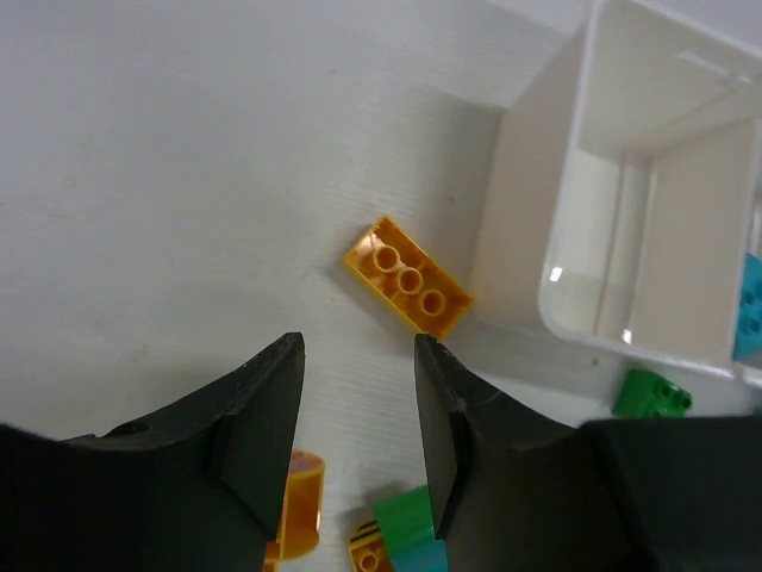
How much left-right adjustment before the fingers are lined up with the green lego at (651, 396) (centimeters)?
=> Right: 16.1 cm.
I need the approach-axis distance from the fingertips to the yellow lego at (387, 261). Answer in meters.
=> Approximately 0.076 m.
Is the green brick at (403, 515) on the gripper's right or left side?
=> Right.
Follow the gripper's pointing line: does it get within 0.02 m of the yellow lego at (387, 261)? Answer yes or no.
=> No.
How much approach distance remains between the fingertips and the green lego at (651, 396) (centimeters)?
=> Approximately 3.9 cm.
